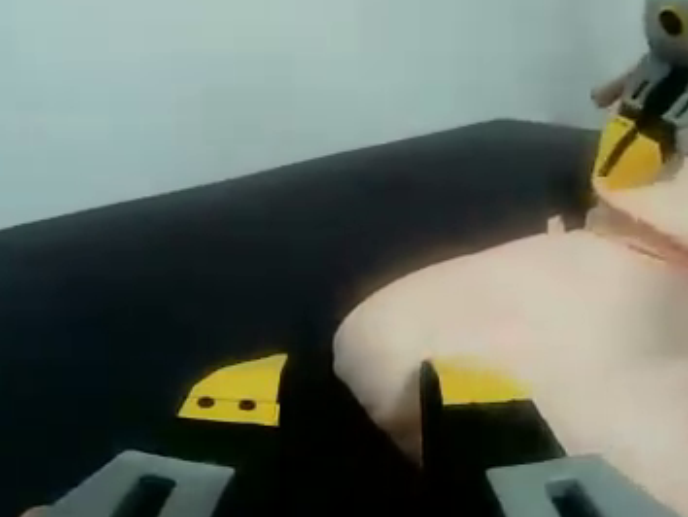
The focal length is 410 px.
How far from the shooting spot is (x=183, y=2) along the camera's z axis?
373mm

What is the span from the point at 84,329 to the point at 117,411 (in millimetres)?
77

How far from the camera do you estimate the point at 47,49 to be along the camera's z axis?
31.5cm

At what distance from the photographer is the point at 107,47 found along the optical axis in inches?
13.85

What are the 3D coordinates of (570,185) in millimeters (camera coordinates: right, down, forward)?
(211, -60, 337)

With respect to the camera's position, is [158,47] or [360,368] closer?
[360,368]

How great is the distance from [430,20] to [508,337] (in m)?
0.572

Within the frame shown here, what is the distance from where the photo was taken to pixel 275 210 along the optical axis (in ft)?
1.167

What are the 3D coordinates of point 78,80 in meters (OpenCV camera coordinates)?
(-0.295, -0.176, 0.349)

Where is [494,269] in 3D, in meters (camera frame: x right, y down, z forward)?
(0.065, 0.006, 0.172)

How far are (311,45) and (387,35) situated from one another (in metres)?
0.124

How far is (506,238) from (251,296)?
168 millimetres

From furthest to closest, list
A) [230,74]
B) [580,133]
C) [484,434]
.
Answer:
[580,133] > [230,74] > [484,434]

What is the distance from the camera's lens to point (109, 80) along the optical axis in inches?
14.50

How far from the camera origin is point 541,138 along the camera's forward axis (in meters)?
0.522

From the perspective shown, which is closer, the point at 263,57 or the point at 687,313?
the point at 687,313

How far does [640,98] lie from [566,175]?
0.129m

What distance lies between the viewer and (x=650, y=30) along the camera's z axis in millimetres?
217

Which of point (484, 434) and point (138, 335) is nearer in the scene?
point (484, 434)

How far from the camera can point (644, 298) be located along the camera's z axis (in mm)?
149

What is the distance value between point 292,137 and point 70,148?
0.281 metres

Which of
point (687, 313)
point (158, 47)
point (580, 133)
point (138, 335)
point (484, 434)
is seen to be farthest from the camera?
point (580, 133)

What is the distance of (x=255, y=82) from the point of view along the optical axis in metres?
0.458
